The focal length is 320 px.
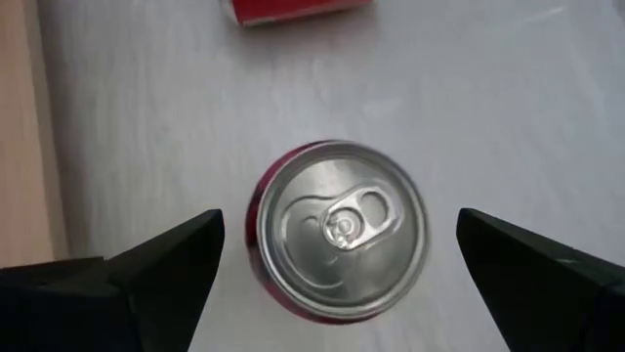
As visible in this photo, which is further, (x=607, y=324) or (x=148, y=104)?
(x=148, y=104)

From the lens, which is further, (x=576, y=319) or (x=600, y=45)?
(x=600, y=45)

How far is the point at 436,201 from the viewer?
228 millimetres

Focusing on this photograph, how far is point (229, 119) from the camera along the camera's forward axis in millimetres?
230

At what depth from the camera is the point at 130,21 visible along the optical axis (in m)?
0.241

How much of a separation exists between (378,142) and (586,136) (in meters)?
0.167

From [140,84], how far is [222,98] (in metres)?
0.060

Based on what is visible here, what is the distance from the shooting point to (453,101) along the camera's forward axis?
9.68 inches

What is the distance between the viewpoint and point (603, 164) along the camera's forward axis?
0.795 feet

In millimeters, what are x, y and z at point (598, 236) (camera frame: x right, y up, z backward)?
(209, -44, -230)

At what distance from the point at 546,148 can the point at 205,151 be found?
0.256 m

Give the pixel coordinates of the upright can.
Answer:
[341, 230]

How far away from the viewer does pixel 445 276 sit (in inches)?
8.54

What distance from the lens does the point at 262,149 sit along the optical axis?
8.95 inches

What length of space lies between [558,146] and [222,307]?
0.273m

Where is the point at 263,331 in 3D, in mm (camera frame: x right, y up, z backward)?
(-30, -99, -202)

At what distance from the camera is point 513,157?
0.784 ft

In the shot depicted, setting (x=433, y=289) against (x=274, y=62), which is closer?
(x=433, y=289)
